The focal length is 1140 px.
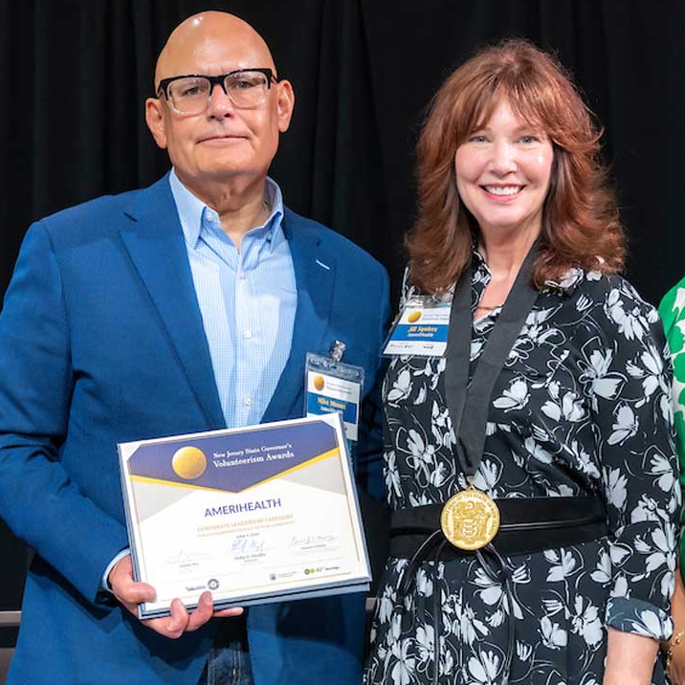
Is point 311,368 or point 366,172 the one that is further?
point 366,172

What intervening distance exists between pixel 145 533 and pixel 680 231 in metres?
2.03

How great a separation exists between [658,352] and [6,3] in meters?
2.18

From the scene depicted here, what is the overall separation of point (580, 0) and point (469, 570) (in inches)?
79.4

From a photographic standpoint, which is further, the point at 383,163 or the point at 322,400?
the point at 383,163

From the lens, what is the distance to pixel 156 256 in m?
2.19

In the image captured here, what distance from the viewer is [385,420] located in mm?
2229

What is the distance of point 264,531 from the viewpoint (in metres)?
1.95

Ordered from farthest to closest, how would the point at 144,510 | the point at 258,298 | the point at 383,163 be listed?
the point at 383,163
the point at 258,298
the point at 144,510

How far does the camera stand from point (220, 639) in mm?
2118

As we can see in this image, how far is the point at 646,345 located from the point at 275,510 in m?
0.70

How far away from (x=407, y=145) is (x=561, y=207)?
4.16 feet

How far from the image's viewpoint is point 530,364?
2.02 meters

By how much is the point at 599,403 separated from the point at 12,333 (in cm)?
107

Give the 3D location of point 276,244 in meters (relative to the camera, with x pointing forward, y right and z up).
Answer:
(2.37, -0.14, 0.20)

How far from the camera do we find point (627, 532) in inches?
78.2

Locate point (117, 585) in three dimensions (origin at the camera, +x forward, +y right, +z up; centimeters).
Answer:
(195, -39, -42)

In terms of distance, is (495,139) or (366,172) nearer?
(495,139)

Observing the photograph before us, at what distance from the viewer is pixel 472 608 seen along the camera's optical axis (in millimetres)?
2008

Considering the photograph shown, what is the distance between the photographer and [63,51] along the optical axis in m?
3.25

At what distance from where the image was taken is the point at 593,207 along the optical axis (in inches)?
85.2

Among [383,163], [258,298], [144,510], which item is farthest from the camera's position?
[383,163]

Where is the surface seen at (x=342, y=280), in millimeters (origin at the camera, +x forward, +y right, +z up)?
(2402, -1, 130)
